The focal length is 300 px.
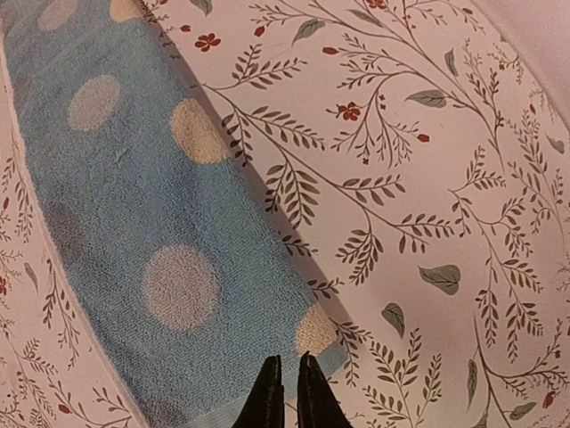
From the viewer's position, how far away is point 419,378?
0.514 feet

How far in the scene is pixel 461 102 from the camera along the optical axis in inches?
7.15

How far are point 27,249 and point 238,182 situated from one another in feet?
0.530

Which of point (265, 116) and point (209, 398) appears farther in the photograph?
point (265, 116)

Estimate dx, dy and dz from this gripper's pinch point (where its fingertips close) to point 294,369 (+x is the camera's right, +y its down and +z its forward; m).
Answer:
(0.003, 0.033, 0.057)

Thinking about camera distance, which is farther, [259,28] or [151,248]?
[259,28]

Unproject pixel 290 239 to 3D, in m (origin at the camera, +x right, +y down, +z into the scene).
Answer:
(0.002, 0.015, 0.166)

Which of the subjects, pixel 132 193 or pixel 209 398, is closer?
pixel 209 398

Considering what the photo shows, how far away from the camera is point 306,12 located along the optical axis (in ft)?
0.613

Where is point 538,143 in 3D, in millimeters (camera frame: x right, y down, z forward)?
(202, -55, 181)

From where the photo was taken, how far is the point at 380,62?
0.183 metres

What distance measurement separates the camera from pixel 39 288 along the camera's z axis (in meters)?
0.155

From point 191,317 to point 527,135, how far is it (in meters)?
0.271

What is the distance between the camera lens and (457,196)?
0.172 metres

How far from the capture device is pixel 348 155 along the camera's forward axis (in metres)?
0.173

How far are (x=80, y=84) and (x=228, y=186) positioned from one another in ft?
0.470

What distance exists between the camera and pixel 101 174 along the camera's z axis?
16.7 centimetres

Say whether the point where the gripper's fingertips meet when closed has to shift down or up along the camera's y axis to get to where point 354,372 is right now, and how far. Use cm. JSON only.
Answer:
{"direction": "down", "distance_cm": 4.1}

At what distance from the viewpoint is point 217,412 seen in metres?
0.142

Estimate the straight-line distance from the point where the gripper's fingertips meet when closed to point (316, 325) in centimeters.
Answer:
6.0

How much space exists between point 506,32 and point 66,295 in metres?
0.411

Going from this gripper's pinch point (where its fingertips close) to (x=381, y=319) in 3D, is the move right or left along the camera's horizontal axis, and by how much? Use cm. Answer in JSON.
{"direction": "right", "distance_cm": 5.3}

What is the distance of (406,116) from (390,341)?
139 mm

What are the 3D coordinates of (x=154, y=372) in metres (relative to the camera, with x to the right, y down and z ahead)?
(-0.077, 0.093, 0.148)

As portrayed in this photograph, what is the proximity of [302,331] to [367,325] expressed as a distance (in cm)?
3.9
